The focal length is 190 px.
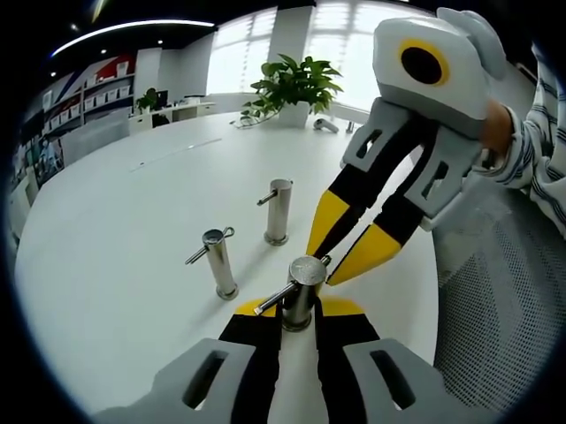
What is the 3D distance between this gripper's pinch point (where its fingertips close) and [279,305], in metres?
0.024

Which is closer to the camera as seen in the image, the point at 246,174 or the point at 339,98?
the point at 246,174

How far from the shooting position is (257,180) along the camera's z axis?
305mm

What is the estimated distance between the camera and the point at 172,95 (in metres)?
3.282

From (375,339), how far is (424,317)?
0.425 ft

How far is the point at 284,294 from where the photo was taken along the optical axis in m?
0.092

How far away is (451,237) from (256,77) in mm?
3358

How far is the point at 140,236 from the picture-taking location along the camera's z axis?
164 mm

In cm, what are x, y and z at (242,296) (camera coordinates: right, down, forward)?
(-4.3, 6.5, 13.9)

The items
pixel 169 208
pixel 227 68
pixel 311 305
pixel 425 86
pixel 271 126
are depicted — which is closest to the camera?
pixel 425 86

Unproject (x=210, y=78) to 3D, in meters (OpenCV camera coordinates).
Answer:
(-1.710, -2.823, 2.761)

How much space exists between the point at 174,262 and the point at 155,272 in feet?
0.077

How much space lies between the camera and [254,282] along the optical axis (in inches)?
6.02

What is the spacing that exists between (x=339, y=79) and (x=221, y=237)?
266.0 cm

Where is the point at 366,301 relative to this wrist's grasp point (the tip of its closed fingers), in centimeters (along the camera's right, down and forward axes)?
(6.1, 1.9, 3.3)

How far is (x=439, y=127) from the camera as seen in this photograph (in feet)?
0.268

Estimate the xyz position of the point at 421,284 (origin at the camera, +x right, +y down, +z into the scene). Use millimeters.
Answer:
(143, 77, 166)

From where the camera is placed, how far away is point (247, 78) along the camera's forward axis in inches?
98.70

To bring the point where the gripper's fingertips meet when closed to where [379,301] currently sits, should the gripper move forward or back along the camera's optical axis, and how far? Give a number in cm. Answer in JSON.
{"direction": "forward", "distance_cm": 3.3}

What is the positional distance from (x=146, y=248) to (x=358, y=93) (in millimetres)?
2597

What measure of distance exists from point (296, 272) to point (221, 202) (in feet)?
0.597

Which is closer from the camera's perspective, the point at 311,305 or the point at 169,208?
the point at 311,305

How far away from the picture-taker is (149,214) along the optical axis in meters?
0.197

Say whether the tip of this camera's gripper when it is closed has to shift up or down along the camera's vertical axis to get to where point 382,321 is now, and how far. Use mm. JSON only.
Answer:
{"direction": "down", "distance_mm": 33}

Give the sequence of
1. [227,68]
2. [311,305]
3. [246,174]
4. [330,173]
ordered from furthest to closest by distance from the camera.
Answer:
[227,68], [330,173], [246,174], [311,305]

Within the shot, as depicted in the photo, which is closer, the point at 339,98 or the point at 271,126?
the point at 271,126

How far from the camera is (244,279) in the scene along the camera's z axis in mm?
153
